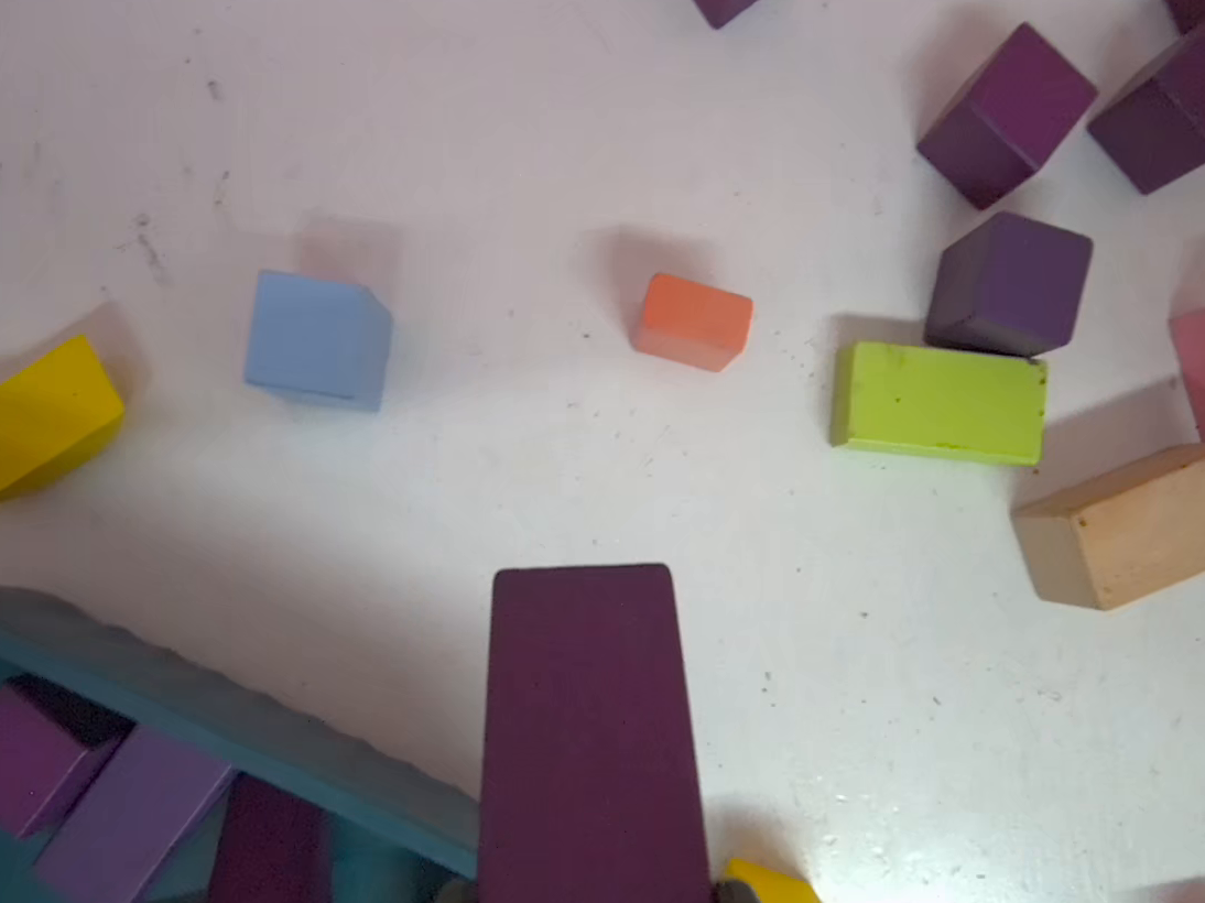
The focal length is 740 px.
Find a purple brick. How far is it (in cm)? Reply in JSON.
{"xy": [595, 849], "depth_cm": 9.3}
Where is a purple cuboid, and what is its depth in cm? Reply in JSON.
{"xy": [1020, 106], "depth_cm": 21.1}
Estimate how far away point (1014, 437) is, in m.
0.22
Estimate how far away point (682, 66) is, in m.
0.24
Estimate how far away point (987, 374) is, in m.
0.22
